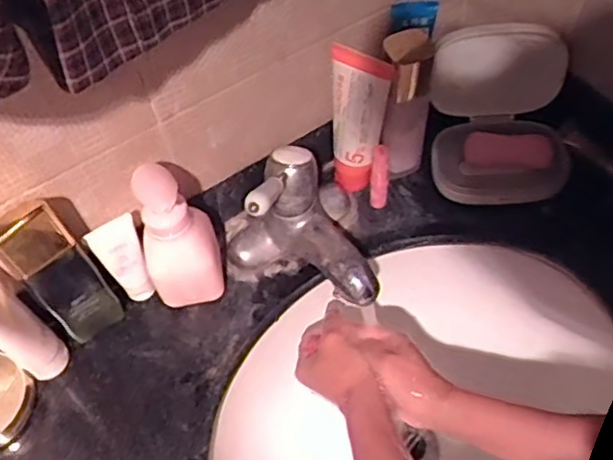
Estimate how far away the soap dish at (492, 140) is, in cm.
64.3
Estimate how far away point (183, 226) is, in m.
0.53
